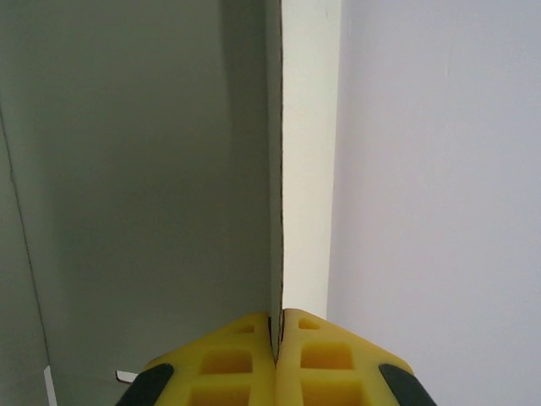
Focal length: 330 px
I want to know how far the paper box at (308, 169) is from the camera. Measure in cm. 38.1 centimetres or so.
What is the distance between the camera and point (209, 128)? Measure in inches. It's about 4.3 inches away.
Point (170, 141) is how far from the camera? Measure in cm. 11.4 centimetres.
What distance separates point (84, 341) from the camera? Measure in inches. I'd estimate 5.7 inches.
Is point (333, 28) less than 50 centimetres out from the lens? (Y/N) Y
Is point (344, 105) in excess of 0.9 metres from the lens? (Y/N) N
